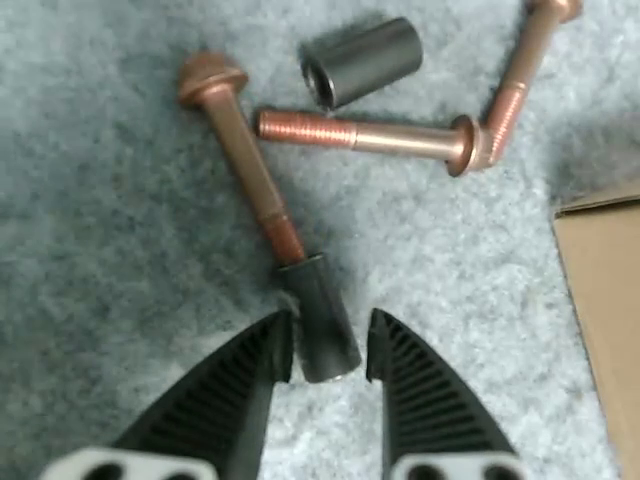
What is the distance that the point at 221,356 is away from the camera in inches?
3.92

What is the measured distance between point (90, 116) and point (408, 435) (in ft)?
0.35

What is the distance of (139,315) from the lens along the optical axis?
0.12m

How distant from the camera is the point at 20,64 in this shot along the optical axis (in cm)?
11.1

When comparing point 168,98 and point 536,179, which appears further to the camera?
point 536,179

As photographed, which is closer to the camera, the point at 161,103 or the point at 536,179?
the point at 161,103

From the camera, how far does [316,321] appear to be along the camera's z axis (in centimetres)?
11.3

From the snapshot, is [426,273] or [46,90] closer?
[46,90]

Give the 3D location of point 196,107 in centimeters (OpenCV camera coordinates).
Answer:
(-3.7, -3.6, 12.3)

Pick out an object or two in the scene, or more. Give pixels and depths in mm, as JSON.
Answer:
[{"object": "black sleeve", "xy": [322, 320], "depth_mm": 113}, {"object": "copper bolt", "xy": [241, 150], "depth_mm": 121}, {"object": "loose sleeve", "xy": [362, 60], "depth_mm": 127}]

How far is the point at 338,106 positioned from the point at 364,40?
19mm

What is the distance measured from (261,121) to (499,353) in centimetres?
10.8

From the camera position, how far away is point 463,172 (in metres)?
0.14

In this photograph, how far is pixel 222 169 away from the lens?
12.7 cm

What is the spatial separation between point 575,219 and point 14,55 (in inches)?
6.69

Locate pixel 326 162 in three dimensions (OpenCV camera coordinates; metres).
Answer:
(-0.002, -0.024, 0.137)

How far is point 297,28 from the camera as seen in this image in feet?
0.44

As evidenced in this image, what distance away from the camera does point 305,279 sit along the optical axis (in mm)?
113
